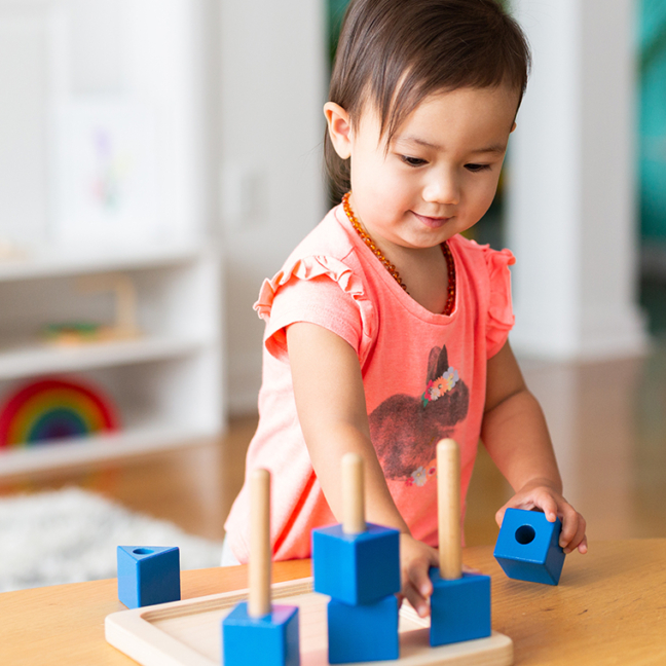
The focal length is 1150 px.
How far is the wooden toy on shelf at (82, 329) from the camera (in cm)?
272.7
